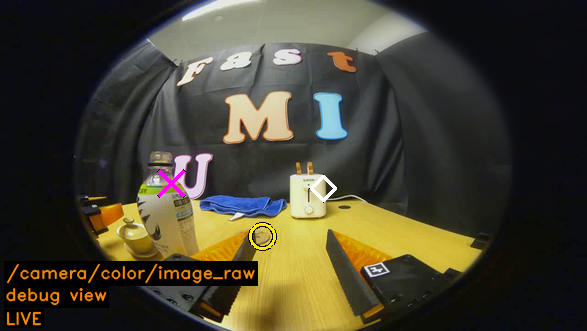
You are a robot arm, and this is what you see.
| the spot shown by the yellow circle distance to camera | 0.327m. |
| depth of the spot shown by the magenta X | 0.106m. |
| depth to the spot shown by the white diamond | 0.485m. |
